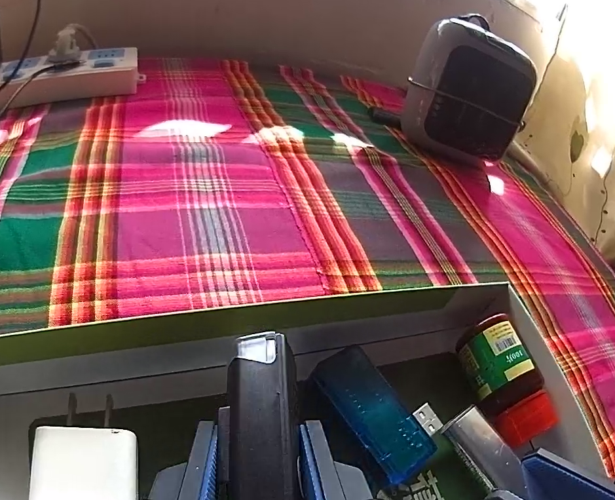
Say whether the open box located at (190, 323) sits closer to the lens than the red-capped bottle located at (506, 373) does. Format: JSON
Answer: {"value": true}
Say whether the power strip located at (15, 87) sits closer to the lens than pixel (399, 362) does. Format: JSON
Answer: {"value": false}
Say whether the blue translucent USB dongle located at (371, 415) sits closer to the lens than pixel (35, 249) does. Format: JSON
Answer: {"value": true}
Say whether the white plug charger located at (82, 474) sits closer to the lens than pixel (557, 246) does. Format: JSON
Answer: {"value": true}
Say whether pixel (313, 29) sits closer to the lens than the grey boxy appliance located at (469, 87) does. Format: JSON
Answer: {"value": false}
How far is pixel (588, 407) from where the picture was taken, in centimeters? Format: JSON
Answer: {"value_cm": 19.4}
